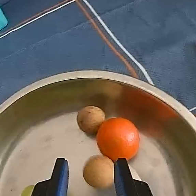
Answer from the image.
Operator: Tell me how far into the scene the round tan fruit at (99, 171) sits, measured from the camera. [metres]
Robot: ~0.155 m
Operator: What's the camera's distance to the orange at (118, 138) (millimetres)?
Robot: ~157 mm
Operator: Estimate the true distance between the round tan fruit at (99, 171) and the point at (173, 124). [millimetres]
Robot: ~70 mm
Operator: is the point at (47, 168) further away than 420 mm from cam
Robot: no
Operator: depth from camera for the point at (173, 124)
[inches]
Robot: ~6.3 in
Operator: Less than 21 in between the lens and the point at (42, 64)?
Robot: yes
